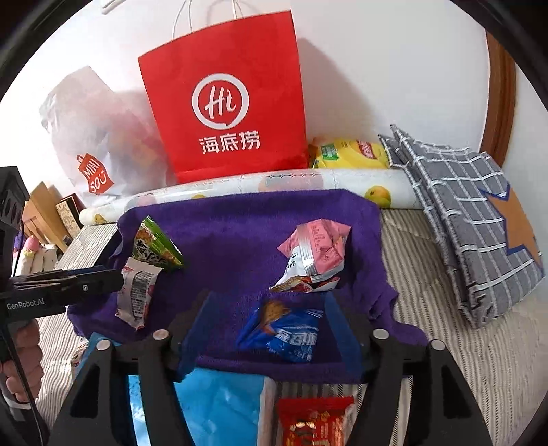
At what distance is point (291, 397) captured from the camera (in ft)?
0.420

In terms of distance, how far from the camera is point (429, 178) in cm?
19.2

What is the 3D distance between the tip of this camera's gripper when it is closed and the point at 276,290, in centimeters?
3.1

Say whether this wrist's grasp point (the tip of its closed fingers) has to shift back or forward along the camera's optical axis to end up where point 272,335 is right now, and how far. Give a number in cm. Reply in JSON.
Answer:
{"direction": "forward", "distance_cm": 2.2}

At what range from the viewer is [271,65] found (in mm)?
193

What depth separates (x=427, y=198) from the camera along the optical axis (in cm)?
21.4

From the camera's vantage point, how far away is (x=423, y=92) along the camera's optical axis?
0.816 feet

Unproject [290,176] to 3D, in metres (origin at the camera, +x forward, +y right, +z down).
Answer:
(0.267, 0.026, -0.081)

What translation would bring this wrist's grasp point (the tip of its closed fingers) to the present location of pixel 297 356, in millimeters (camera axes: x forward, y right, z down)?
(10, 19, 51)

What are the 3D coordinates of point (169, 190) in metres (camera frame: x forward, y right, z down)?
(0.292, -0.154, -0.074)

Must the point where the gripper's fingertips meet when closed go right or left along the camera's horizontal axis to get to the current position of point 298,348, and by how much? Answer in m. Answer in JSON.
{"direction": "right", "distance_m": 0.020}

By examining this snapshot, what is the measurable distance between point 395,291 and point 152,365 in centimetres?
16.5

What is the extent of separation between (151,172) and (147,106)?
155 millimetres

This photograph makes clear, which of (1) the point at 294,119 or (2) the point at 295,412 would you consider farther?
(1) the point at 294,119

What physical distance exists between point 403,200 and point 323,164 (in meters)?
0.130

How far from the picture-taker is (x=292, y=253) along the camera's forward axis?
0.167 metres

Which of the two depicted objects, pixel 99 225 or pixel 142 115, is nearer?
pixel 142 115

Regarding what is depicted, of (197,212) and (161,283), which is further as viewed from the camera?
(197,212)

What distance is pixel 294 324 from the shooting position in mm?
155

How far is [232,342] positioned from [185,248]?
0.467 ft

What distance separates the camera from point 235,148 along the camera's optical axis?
28.9 cm

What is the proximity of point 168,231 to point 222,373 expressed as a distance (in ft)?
0.785

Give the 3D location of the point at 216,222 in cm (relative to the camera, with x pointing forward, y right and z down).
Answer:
(28.1, -7.3, -2.2)

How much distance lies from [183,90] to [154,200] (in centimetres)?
17.4

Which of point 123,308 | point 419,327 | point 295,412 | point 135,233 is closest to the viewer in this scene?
point 295,412

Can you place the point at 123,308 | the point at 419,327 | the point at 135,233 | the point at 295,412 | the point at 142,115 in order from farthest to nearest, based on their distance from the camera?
the point at 142,115
the point at 135,233
the point at 123,308
the point at 419,327
the point at 295,412

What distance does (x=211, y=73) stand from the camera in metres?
0.207
